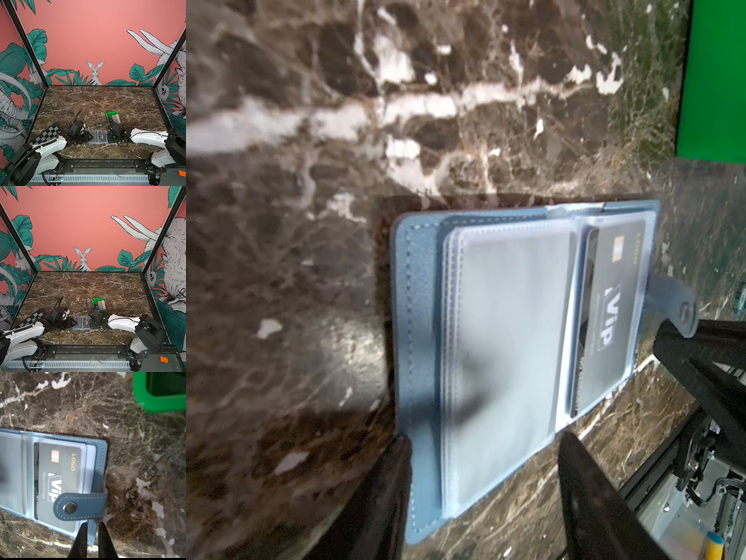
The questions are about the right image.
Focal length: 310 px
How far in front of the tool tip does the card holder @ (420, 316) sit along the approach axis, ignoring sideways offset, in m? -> 0.010 m
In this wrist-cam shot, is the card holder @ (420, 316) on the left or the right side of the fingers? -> Left
